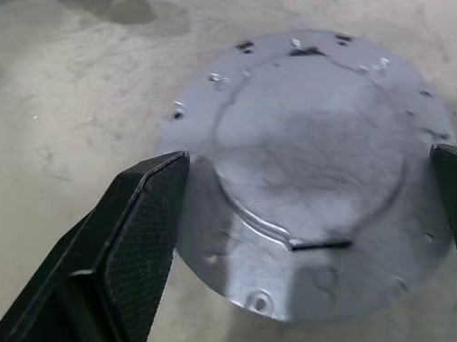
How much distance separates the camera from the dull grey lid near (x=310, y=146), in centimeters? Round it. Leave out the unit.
10
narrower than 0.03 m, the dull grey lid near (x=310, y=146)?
no
